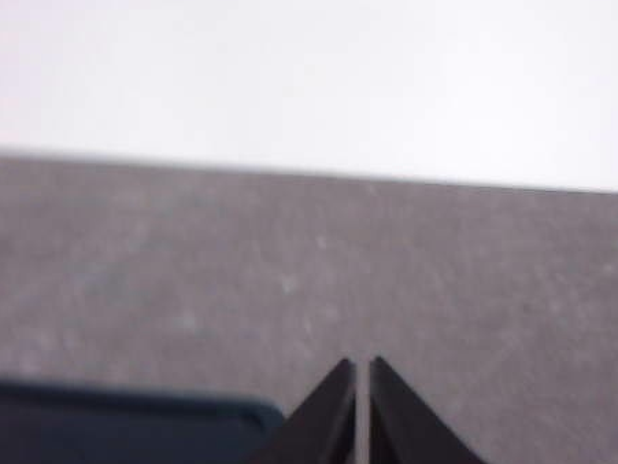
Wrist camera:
[request] From the camera's point of view, is point (x=509, y=271) or point (x=433, y=158) farther away?
[A] point (x=509, y=271)
[B] point (x=433, y=158)
[reply] B
[request] Does point (x=210, y=280) lie farther from the camera than point (x=133, y=442)?
[A] Yes
[B] No
[reply] A
[request] distance camera point (x=96, y=448)
[A] 15.8 cm
[B] 33.4 cm
[reply] B
[request] Tell me the depth offset from point (x=489, y=439) to point (x=363, y=357).
[A] 6.9 cm
[B] 10.3 cm
[reply] A
[request] How far apart, point to point, are point (x=96, y=448) and point (x=433, y=158)?
[A] 80.7 cm
[B] 50.7 cm
[reply] B
